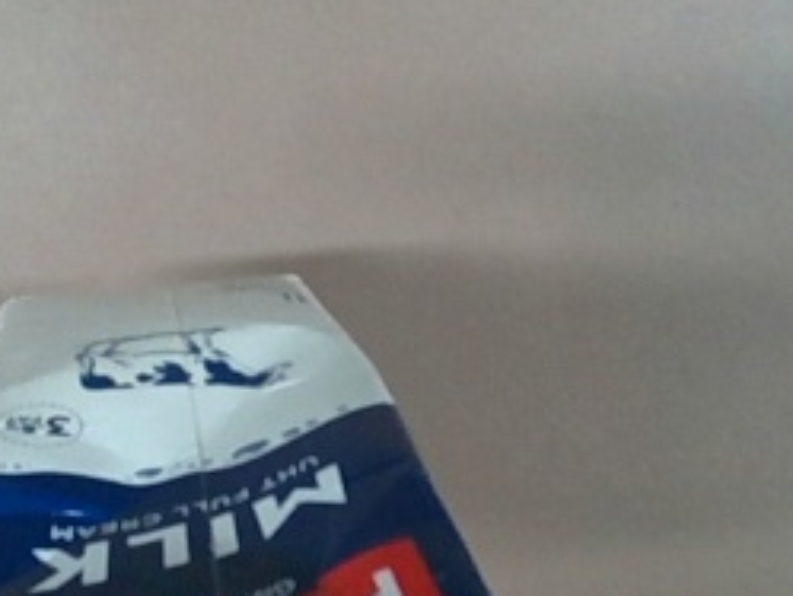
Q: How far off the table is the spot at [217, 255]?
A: about 0mm
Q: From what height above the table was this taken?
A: about 400mm
